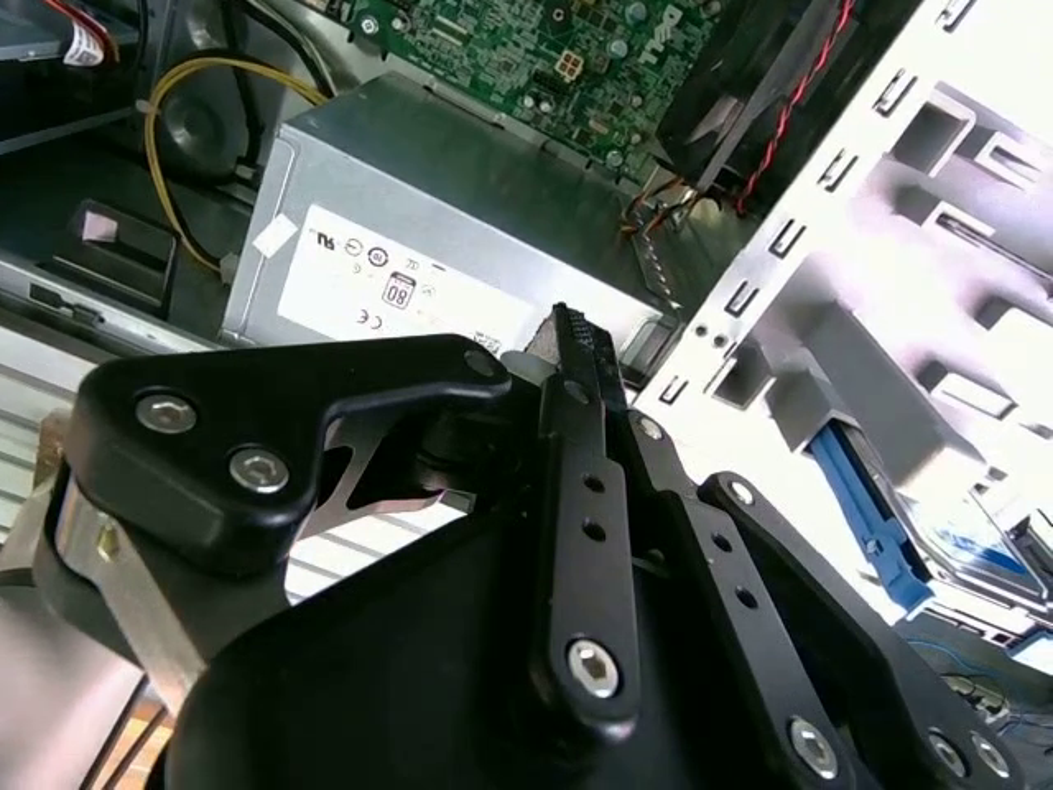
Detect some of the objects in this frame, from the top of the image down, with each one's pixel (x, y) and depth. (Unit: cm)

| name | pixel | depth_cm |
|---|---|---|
| yellow cable | [181, 71] | 27.8 |
| green circuit board | [598, 78] | 30.7 |
| silver power supply unit | [387, 208] | 20.3 |

